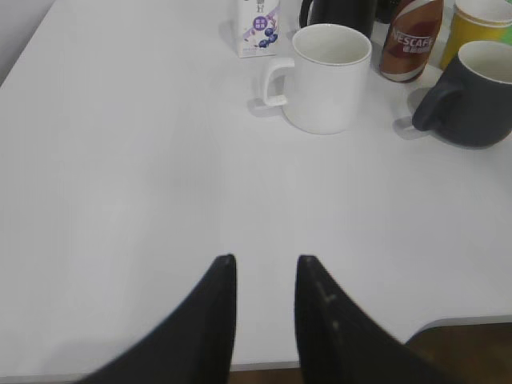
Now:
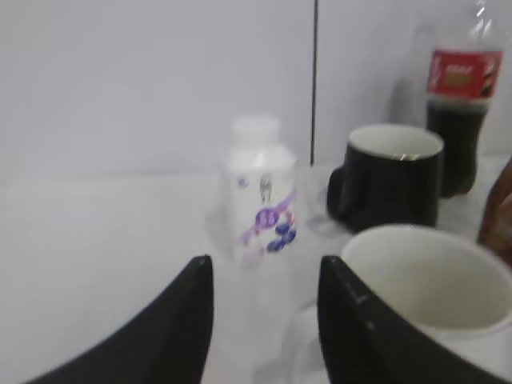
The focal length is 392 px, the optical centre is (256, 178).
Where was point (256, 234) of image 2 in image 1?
[252, 33]
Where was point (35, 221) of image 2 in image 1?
[102, 21]
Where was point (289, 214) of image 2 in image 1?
[274, 21]
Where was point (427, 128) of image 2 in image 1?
out of view
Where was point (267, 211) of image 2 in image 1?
[260, 18]
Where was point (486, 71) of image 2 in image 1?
out of view
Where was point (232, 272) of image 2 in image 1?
[236, 58]
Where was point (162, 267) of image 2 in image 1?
[193, 53]
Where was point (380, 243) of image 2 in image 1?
[317, 31]
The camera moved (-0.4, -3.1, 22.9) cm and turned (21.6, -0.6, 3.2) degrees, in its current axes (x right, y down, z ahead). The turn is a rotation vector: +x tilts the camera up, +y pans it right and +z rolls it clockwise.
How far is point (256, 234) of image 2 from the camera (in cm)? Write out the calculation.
Same point in image 1: (252, 33)
Lens distortion: small
With the camera's turn undone = (252, 33) rotated by (-21.6, 0.6, -3.2) degrees = (253, 187)
Shift in y = 187 - 234 = -47 px
Pixels from centre = 187 - 178 = 9 px
Depth = (focal length × move down - pixels from centre × move ahead) / shift = (392 × (-3.1) - 9 × 22.9) / (-47) = (-1215.2 - 206.1) / (-47) = -1421.3 / (-47) = 30.2 cm
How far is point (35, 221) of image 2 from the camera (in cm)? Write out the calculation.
Same point in image 1: (102, 21)
Lens distortion: small
With the camera's turn undone = (102, 21) rotated by (-21.6, 0.6, -3.2) degrees = (113, 185)
Shift in x = 113 - 35 = 78 px
Pixels from centre = 113 - 256 = -143 px
Depth = (focal length × move right - pixels from centre × move ahead) / shift = (392 × (-0.4) - (-143) × 22.9) / 78 = (-156.8 - (-3274.7)) / 78 = 3117.9 / 78 = 40.0 cm
